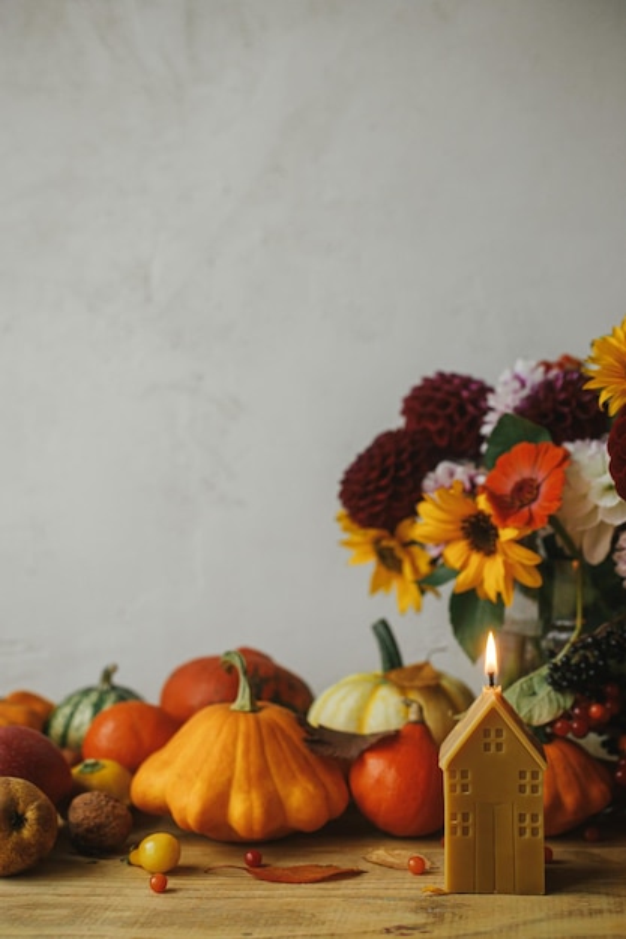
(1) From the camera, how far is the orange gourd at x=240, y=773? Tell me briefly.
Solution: Measured from the camera, the orange gourd at x=240, y=773 is 88.5cm away.
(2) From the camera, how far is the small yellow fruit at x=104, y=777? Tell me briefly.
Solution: Measured from the camera, the small yellow fruit at x=104, y=777 is 94.5cm away.
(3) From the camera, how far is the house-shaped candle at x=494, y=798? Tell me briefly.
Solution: Measured from the camera, the house-shaped candle at x=494, y=798 is 80.7cm away.
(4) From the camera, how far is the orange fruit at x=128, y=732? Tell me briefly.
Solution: Measured from the camera, the orange fruit at x=128, y=732 is 98.0cm away.
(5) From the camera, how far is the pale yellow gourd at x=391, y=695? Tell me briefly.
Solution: Measured from the camera, the pale yellow gourd at x=391, y=695 is 97.4cm away.
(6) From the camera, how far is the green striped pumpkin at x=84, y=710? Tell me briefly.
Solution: Measured from the camera, the green striped pumpkin at x=84, y=710 is 105.7cm away.
